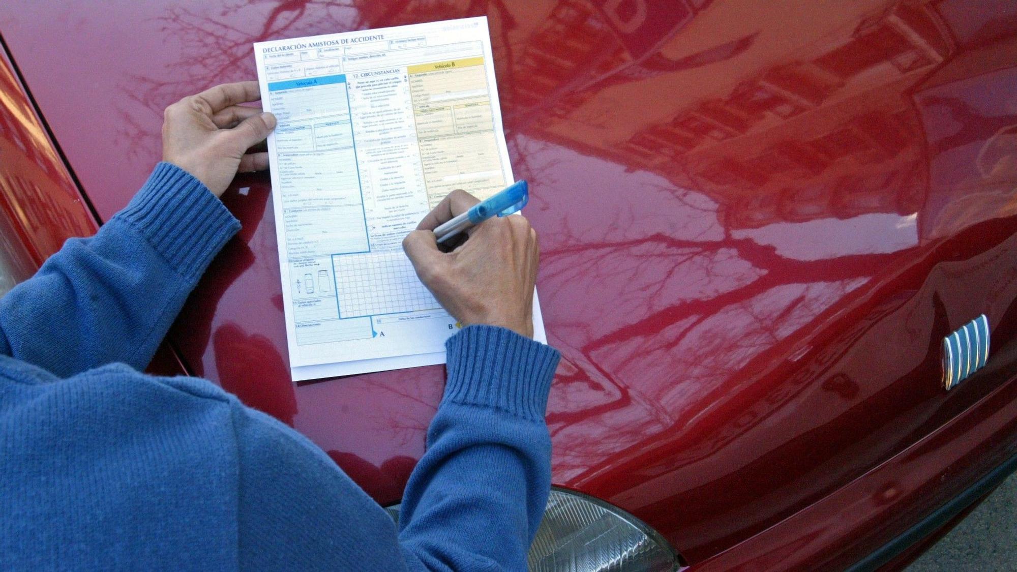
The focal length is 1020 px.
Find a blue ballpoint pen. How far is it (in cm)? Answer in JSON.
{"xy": [486, 211], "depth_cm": 81.1}
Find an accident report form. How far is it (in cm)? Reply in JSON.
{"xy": [373, 182], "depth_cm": 88.1}
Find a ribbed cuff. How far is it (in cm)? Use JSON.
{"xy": [180, 219], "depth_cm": 82.6}
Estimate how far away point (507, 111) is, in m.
0.907
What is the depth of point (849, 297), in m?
0.863
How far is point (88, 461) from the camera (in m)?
0.573
